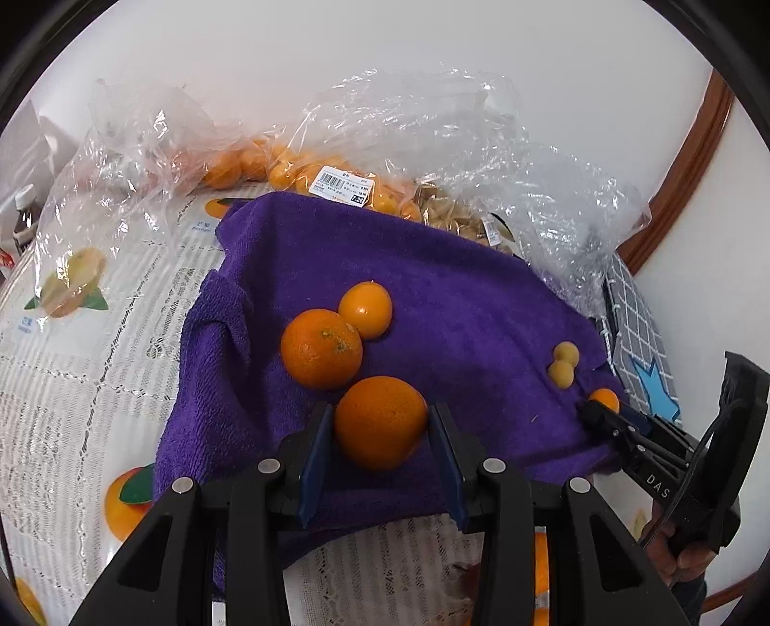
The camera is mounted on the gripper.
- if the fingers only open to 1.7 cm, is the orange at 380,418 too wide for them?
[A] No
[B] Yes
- [B]
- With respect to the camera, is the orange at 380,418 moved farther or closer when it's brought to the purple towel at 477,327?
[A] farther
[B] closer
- [A]
